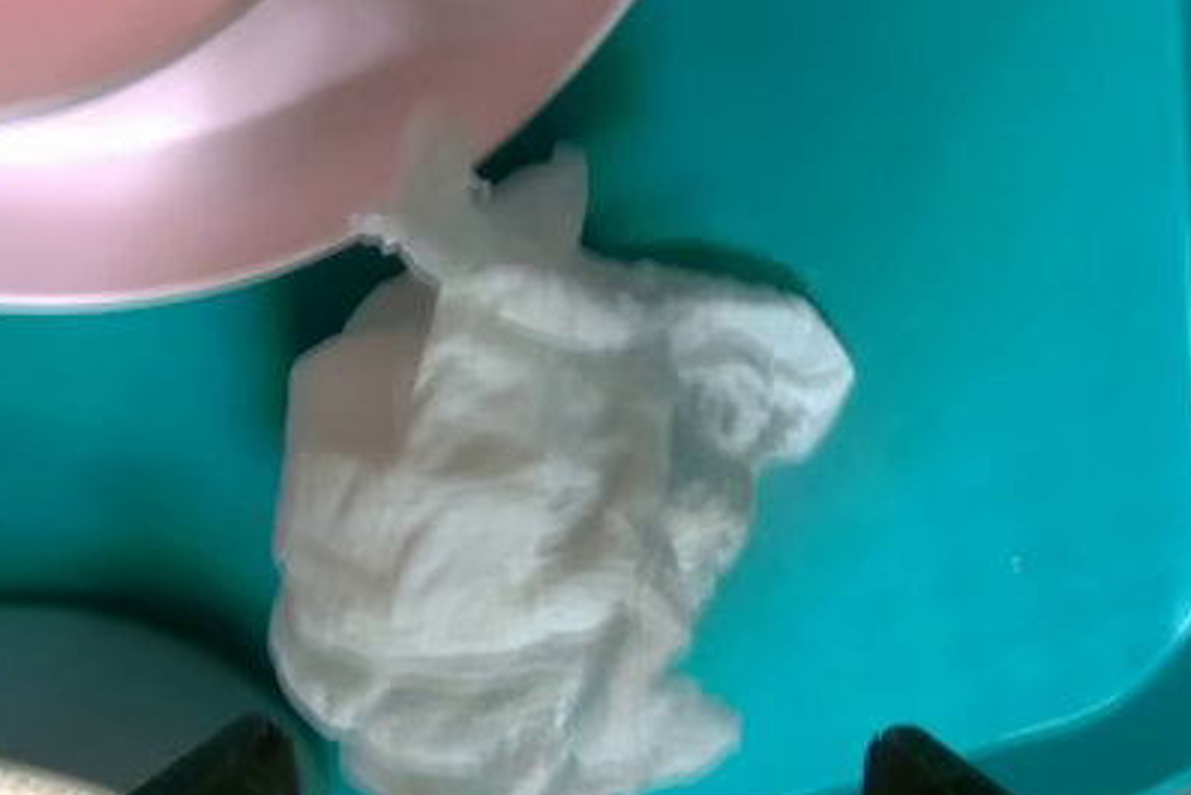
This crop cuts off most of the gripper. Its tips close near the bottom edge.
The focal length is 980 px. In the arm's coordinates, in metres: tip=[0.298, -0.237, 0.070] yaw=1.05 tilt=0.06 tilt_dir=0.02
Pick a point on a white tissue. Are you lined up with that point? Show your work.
White tissue: at (553, 400)
Going straight down, the gripper lands at: (570, 611)
Offset right in the image: about -0.001 m
Offset up in the image: about 0.025 m
Image right, in the arm's axes = (cos(yaw), sin(yaw)) = (cos(1.05), sin(1.05)) = (0.498, 0.867)
Image up, in the arm's axes = (-sin(yaw), cos(yaw)) = (-0.867, 0.498)
Move = offset right * image right + offset up * image up = -0.001 * (0.498, 0.867) + 0.025 * (-0.867, 0.498) = (-0.022, 0.012) m
Target = tip + move = (0.298, -0.237) + (-0.022, 0.012) = (0.276, -0.225) m
Length of the move = sqrt((-0.022)^2 + 0.012^2) = 0.025 m
Lined up (within 0.02 m)? 0.025 >= 0.02, so no
